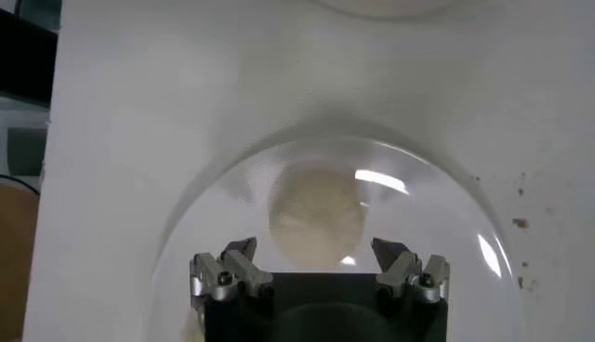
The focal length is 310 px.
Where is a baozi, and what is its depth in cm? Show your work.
Position in the image: (314, 214)
Edges: (270, 215), (365, 215)
Size in the image = 365 − 270 = 95 px
True size ≈ 8.5 cm
Depth = focal length × true size / size in the image = 310 × 8.5 / 95 = 27.7 cm
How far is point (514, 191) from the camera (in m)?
0.284
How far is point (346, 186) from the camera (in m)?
0.271
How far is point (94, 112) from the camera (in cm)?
27.5
